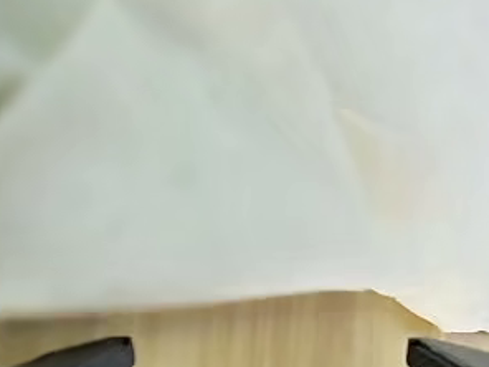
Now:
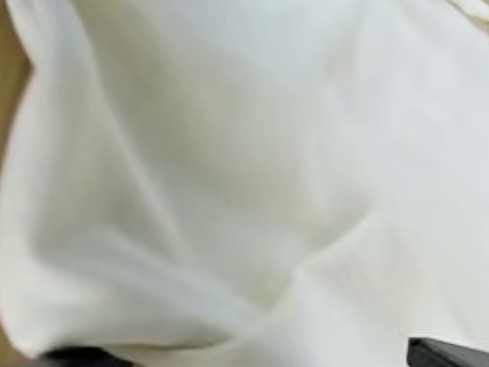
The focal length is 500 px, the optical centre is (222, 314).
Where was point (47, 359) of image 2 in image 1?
on the gripper
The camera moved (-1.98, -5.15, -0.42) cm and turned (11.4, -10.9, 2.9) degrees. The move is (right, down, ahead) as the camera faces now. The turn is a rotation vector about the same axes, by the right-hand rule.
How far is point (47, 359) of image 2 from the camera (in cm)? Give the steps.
In image 1: it moves with the camera, so can't triangulate
Depth ≈ 7.6 cm
